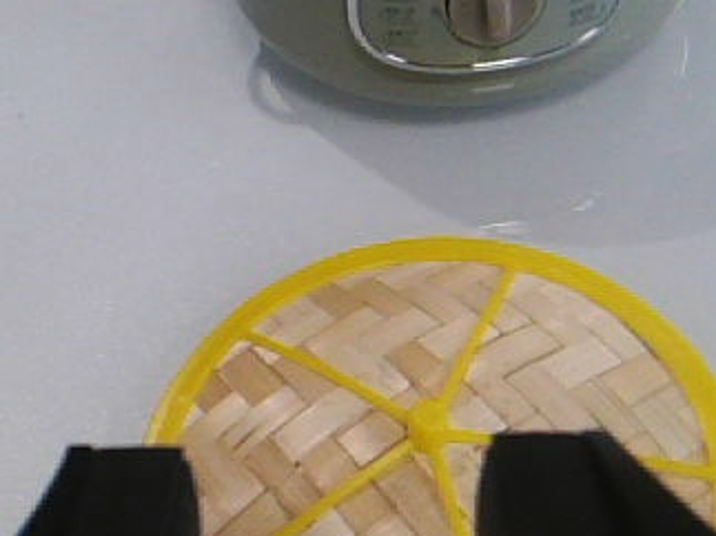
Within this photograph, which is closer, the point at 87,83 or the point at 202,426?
the point at 202,426

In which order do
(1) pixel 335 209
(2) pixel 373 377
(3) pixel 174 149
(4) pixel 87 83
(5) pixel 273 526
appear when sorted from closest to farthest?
(5) pixel 273 526, (2) pixel 373 377, (1) pixel 335 209, (3) pixel 174 149, (4) pixel 87 83

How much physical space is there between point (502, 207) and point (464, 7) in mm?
96

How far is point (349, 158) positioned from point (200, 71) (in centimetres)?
11.0

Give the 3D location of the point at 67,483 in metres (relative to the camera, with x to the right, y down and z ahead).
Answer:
(-0.026, 0.019, 0.098)

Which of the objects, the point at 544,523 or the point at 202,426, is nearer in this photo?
the point at 544,523

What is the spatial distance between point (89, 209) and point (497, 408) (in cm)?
23.9

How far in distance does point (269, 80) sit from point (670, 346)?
261 mm

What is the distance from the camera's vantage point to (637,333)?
1.410 ft

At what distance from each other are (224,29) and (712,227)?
28.6 centimetres

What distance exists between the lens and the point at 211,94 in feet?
1.89

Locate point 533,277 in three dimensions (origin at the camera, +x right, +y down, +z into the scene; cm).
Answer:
(7.2, 0.4, 45.2)

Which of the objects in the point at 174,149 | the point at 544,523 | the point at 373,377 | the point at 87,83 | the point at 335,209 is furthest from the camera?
the point at 87,83

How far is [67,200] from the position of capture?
0.53 meters

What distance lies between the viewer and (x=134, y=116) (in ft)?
1.88

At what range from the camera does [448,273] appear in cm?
45.4

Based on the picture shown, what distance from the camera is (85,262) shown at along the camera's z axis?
1.666 ft

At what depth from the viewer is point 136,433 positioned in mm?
447

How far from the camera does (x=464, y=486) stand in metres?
0.38

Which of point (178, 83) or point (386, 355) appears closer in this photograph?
point (386, 355)

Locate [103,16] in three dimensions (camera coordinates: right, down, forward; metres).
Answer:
(-0.149, -0.147, 0.630)

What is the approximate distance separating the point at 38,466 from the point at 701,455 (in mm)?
254

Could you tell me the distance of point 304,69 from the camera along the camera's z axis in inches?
21.18
